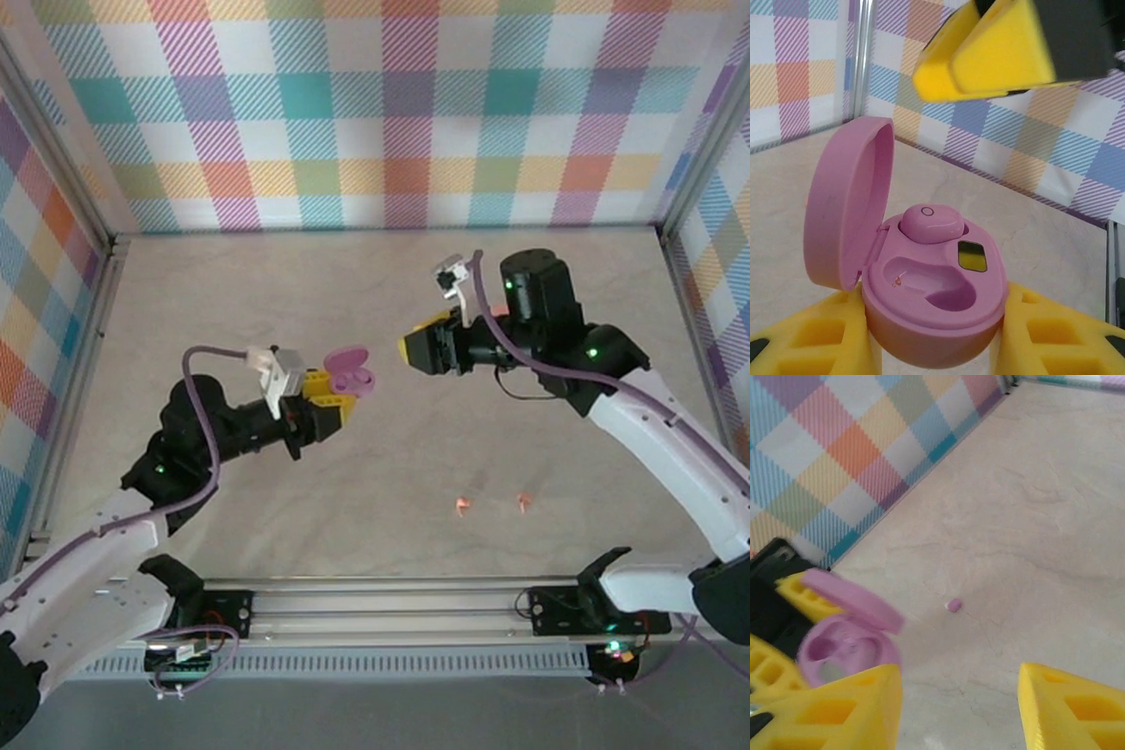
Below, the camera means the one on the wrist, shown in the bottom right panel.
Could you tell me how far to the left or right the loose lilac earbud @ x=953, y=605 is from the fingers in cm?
Left: 0.4 cm
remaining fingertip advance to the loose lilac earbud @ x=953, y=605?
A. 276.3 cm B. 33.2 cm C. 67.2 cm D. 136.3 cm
B
